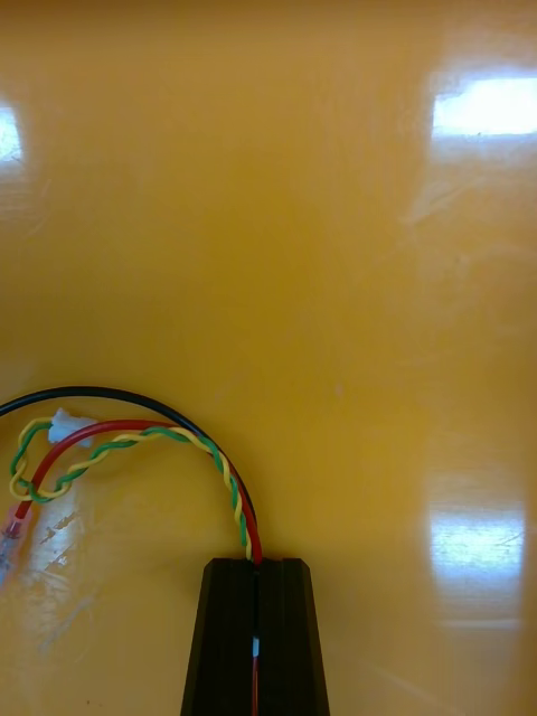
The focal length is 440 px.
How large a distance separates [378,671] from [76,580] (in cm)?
7.8

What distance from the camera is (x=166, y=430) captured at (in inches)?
3.54

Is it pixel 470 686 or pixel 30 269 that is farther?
pixel 470 686

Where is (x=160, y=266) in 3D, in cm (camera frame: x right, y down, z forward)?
(-1.8, -1.7, 8.2)

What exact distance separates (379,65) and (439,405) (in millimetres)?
63

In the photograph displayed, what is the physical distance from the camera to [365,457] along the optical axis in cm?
9.3

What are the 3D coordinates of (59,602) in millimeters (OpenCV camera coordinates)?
(-48, 58, 104)

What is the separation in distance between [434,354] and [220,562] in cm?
6.4

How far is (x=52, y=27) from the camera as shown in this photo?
0.07m

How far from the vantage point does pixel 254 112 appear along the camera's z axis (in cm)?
7.4

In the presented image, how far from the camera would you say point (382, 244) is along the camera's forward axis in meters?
0.08

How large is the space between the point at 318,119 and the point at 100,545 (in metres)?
0.10

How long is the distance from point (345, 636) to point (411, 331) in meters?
0.08

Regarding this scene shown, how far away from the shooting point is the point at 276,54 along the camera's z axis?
0.07m

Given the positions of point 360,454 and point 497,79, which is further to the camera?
point 360,454

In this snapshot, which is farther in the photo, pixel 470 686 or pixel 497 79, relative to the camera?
pixel 470 686

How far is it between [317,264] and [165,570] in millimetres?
76

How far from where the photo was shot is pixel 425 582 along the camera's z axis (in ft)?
0.34

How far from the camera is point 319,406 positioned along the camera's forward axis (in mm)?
90

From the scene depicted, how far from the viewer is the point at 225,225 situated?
8.0cm

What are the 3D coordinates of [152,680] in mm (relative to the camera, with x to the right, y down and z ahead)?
(-27, 83, 111)
